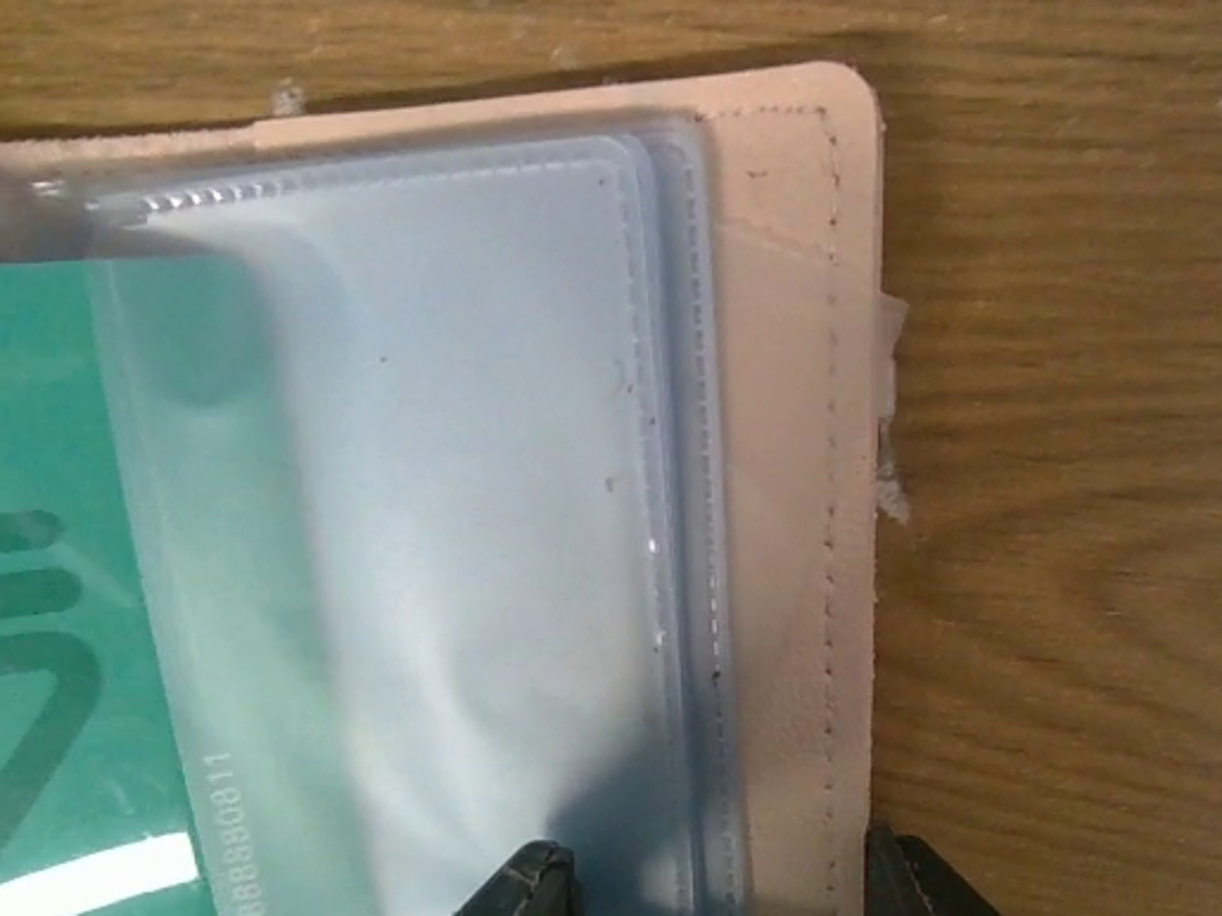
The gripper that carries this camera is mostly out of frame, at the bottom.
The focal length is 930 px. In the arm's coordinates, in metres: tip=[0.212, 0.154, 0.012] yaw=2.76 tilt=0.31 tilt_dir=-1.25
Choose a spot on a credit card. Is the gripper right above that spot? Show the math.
Credit card: pixel (62, 689)
Where the gripper would land: (725, 892)
Gap right in the image ~ -0.062 m
Gap up in the image ~ 0.024 m
Image right, in the arm's axes = (cos(yaw), sin(yaw)) = (cos(2.76), sin(2.76)) = (-0.928, 0.372)
Image up, in the arm's axes = (-sin(yaw), cos(yaw)) = (-0.372, -0.928)
Move = gap right * image right + gap up * image up = -0.062 * (-0.928, 0.372) + 0.024 * (-0.372, -0.928) = (0.049, -0.045) m
Target = tip + move = (0.212, 0.154) + (0.049, -0.045) = (0.261, 0.109) m
Length of the move = sqrt(0.049**2 + (-0.045)**2) = 0.067 m
Lined up (within 0.02 m)? 0.067 >= 0.02, so no
